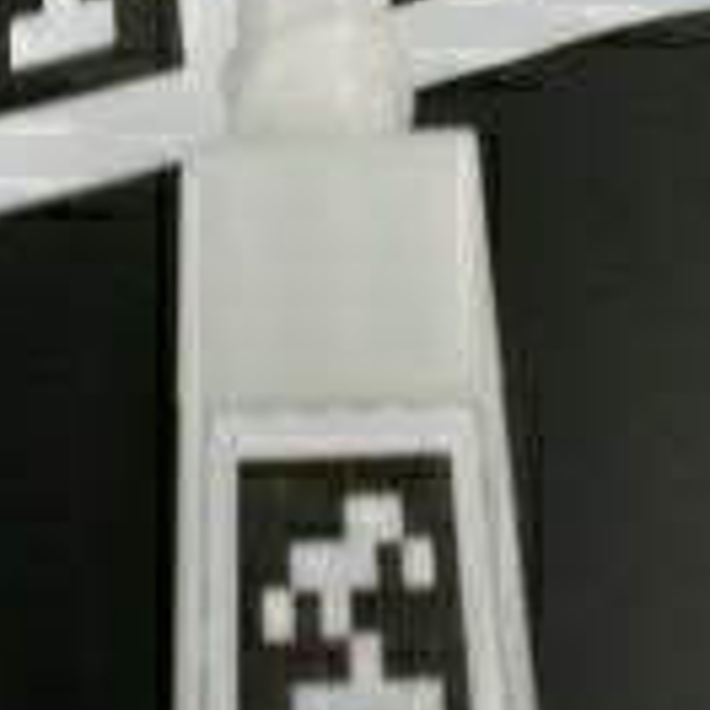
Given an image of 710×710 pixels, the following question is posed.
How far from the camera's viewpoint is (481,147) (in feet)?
0.485

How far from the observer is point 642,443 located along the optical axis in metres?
0.133

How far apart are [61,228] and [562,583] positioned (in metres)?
0.086

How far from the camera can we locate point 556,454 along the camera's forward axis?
0.433ft

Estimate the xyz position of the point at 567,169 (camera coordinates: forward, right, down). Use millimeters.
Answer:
(147, 36, -17)

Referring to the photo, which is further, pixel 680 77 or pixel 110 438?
pixel 680 77

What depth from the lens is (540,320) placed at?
0.139 meters

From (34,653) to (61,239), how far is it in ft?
0.133

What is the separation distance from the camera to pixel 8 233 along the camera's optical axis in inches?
5.45

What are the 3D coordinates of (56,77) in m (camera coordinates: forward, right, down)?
(0.148, -0.053, -0.028)

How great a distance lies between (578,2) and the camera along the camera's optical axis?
0.158 m

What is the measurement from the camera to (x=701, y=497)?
0.131 metres

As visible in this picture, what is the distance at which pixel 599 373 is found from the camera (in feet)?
0.447

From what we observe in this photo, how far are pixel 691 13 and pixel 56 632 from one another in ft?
0.406

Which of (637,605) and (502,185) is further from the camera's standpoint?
(502,185)

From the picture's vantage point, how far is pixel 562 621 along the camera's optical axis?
4.90 inches

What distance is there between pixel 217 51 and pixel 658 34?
0.078 metres

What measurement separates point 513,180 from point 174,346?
59 millimetres

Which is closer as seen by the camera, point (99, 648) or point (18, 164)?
point (99, 648)

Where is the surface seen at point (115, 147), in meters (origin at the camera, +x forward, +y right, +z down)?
(0.145, -0.041, -0.020)

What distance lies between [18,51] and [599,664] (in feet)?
0.370
